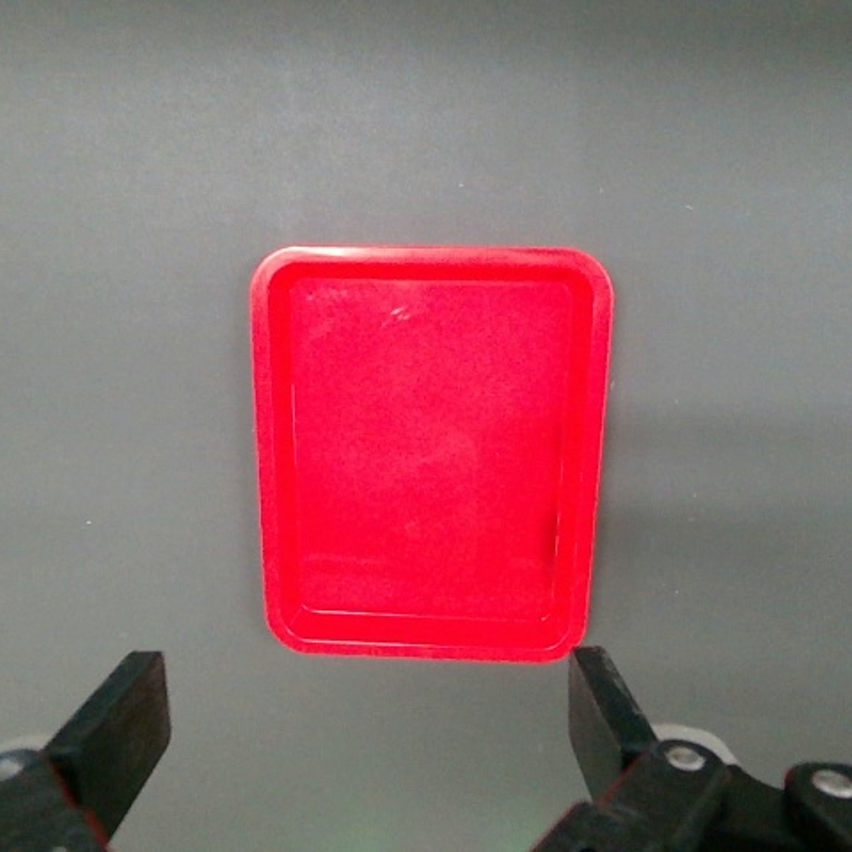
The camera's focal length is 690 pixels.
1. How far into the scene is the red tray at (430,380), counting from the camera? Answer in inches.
About 21.2 inches.
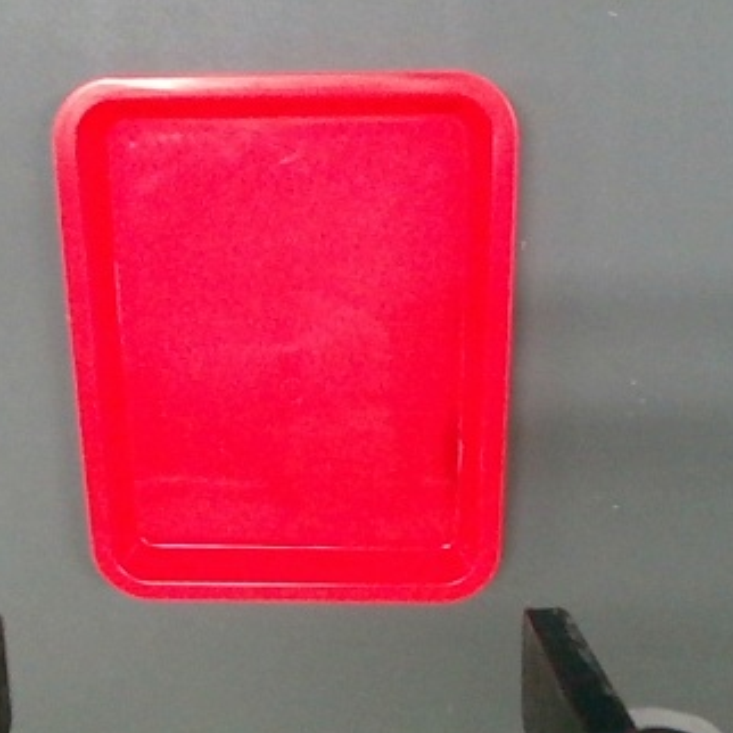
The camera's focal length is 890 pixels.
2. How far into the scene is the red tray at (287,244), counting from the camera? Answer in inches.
About 21.3 inches.
